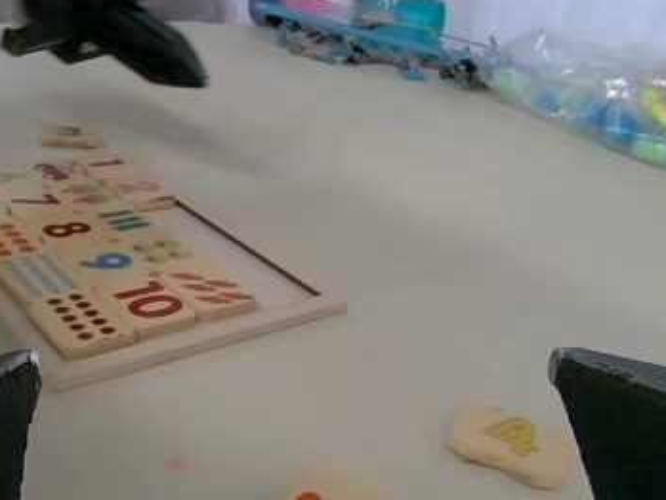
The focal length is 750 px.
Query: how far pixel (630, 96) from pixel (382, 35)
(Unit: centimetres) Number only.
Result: 34.3
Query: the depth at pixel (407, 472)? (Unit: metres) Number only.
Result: 0.225
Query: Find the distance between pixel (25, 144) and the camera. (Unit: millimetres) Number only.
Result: 427
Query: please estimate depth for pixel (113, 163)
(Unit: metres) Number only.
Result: 0.418
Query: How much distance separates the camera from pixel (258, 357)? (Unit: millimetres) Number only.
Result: 265
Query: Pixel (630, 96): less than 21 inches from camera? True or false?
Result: False
